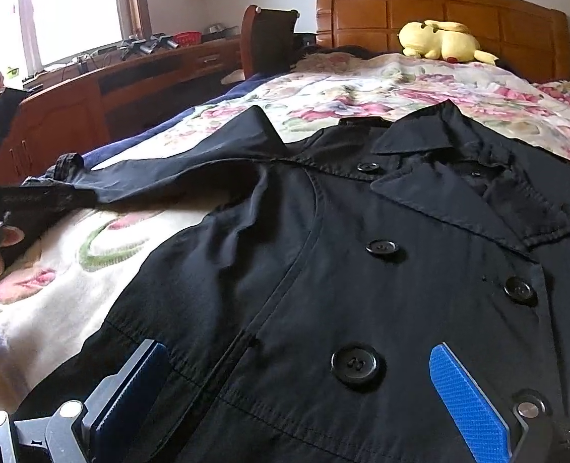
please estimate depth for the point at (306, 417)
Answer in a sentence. The depth is 11.0 cm.
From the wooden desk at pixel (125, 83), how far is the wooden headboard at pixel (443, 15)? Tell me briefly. Around 156.0 cm, point to point.
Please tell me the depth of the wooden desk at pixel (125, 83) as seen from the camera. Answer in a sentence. That's 115.4 cm.
